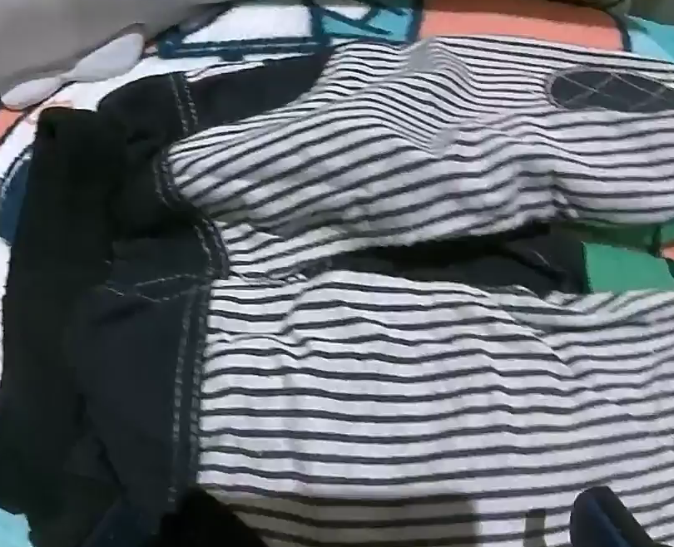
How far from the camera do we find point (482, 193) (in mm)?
174

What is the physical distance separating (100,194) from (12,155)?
10.5cm

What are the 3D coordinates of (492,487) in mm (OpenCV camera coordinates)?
(47, 64, 140)

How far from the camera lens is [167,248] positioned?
0.197m

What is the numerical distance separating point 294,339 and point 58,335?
89 millimetres

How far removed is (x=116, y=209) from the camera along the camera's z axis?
20.1 centimetres

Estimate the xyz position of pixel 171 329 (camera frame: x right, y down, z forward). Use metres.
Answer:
(-0.059, 0.019, 0.174)

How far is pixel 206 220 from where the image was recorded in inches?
7.71

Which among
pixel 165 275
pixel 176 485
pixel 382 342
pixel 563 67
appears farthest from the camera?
pixel 563 67

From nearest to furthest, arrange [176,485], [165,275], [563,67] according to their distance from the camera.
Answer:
[176,485] < [165,275] < [563,67]

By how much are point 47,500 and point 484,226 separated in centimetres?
18.2

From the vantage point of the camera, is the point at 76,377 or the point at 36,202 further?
the point at 36,202

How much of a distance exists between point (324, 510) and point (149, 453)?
0.196 feet

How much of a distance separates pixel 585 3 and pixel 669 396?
283 mm

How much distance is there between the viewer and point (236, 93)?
237 mm

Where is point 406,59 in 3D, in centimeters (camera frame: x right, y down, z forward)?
(3.6, -11.5, 25.5)

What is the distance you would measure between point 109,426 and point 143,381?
0.065 ft

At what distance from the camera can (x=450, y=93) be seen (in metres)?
0.227

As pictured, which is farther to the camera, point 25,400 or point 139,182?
point 139,182

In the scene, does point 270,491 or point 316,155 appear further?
point 316,155

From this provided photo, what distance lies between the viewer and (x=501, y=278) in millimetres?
185

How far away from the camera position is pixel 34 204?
0.613 ft

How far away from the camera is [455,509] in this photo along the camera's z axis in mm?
138
